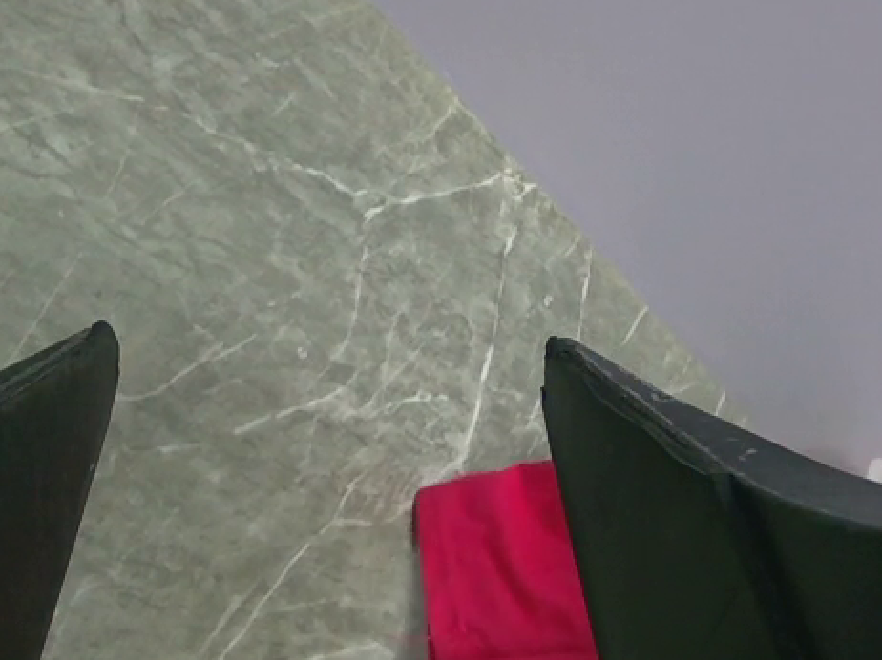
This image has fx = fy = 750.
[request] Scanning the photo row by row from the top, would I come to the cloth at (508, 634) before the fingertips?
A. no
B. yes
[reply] A
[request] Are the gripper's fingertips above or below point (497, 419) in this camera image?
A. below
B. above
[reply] B
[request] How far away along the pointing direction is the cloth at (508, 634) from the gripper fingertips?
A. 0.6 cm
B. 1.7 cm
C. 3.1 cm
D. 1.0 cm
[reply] C
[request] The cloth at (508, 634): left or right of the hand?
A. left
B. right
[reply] B
